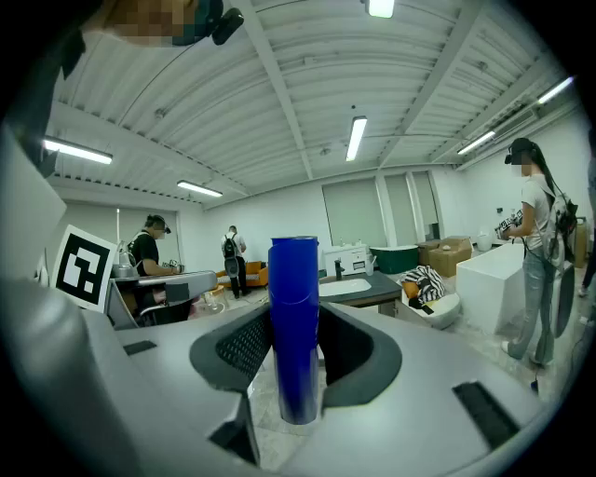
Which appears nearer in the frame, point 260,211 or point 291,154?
point 291,154

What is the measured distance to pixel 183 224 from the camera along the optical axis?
3.517 metres

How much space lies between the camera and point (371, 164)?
311.2 centimetres

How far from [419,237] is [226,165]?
4854 mm

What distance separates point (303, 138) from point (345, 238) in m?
2.522

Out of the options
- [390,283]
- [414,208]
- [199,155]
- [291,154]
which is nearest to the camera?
[390,283]

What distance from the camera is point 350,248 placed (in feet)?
9.912

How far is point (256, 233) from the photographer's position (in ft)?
13.142

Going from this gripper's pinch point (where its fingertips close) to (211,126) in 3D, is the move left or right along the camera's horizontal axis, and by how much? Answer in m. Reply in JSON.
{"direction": "left", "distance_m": 1.146}

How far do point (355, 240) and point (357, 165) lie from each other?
1944mm

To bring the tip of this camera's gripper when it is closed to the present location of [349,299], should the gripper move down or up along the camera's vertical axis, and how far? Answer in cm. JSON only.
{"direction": "down", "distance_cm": 36.1}

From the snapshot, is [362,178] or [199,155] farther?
[362,178]

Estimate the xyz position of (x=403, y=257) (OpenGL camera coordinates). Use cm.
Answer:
(230.6, -46.6, -263.3)

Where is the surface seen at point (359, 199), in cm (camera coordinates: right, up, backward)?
(162.3, 95.8, -345.2)

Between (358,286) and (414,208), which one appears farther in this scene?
(414,208)

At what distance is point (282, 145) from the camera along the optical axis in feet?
7.316

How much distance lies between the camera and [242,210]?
4.084 m

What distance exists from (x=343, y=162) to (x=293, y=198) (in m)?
1.589

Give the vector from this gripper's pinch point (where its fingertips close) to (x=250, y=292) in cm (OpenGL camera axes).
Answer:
(-113.6, -130.3, -308.2)

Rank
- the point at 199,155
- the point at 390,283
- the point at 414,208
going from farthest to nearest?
the point at 414,208
the point at 199,155
the point at 390,283

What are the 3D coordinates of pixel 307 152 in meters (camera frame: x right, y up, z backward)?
(0.193, 1.664, -2.538)

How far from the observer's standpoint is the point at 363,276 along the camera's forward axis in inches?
47.04

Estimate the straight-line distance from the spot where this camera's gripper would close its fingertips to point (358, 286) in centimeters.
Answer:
107.9

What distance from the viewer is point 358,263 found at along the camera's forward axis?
300.6 centimetres

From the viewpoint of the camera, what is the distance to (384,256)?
2774mm

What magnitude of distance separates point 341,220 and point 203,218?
173.77 inches

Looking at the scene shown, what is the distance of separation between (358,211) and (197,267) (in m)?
4.991
